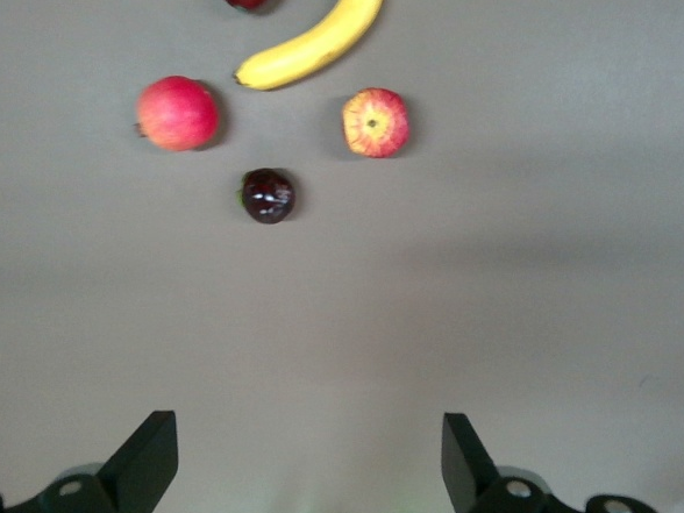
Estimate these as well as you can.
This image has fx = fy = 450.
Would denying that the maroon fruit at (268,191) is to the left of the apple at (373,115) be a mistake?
yes
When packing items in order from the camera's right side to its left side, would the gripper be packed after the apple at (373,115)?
yes
